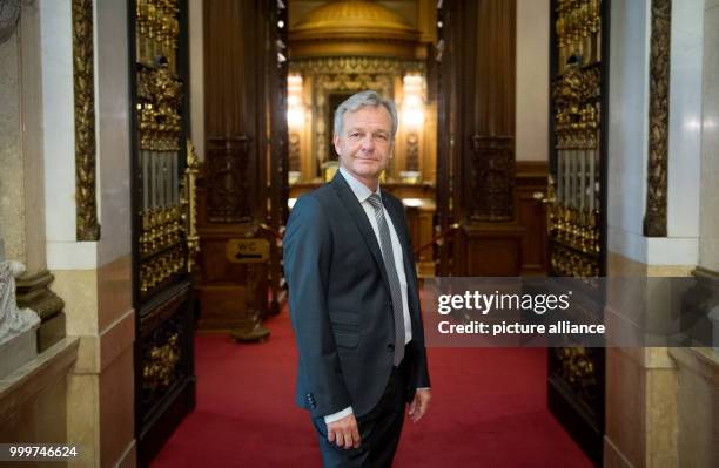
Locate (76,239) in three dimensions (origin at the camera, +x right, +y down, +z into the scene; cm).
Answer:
(-110, 2, 345)

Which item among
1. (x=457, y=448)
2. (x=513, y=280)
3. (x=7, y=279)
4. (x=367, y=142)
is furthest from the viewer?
(x=513, y=280)

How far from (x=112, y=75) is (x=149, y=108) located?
0.79 meters

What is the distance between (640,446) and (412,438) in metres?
1.43

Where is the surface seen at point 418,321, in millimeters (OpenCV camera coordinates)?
(179, 266, 2676)

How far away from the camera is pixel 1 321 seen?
3002 millimetres

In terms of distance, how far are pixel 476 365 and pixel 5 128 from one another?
4.22 meters

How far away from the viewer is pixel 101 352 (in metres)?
3.51

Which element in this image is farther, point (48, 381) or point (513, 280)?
point (513, 280)

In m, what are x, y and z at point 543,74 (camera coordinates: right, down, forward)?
(1.82, -1.58, 8.73)

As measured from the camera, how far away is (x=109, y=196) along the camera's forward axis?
12.0 ft

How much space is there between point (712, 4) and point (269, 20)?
19.2 ft

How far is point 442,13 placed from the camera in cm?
924

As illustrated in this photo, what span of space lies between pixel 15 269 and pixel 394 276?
1.43 m

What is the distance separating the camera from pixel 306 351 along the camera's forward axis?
236 cm

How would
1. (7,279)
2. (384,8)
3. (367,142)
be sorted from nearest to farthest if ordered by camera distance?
1. (367,142)
2. (7,279)
3. (384,8)

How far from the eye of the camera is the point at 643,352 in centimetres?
360

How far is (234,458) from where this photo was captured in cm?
446

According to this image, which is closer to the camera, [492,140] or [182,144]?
[182,144]

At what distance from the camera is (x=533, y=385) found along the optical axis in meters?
5.97

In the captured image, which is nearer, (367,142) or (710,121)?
(367,142)

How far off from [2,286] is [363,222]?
1.36 m

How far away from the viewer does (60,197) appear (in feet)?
11.2
